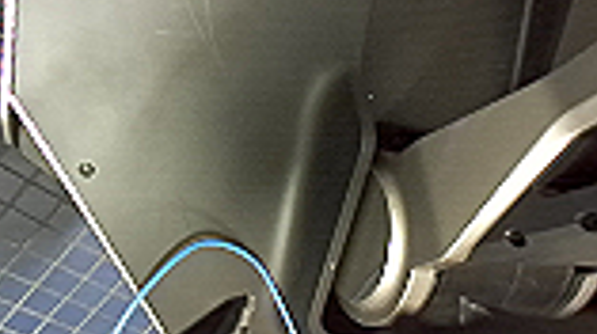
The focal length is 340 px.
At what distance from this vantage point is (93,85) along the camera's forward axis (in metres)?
0.211

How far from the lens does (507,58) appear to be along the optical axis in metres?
0.342

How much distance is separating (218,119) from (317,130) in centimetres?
7.2

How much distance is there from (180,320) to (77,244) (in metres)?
0.387

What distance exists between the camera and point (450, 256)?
7.18 inches

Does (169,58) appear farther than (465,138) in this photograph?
Yes

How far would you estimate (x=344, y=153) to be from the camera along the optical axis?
24.0cm

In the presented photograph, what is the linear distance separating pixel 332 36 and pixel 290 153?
3.62 inches

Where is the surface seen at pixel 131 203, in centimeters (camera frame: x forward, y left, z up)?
(23.2, 11.6, -2.5)

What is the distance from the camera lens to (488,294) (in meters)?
0.226

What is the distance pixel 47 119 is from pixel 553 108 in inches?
10.81

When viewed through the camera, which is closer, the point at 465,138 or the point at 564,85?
the point at 564,85

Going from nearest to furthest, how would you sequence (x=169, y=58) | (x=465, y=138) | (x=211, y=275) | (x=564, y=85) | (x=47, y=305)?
(x=564, y=85), (x=465, y=138), (x=169, y=58), (x=211, y=275), (x=47, y=305)

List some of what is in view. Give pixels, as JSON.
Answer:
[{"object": "blue cable", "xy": [211, 244]}]

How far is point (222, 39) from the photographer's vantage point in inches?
9.12

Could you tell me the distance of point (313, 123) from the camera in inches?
10.04

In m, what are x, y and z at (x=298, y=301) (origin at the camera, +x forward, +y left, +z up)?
(0.272, 0.000, -0.110)

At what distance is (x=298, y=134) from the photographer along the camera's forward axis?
25.7cm
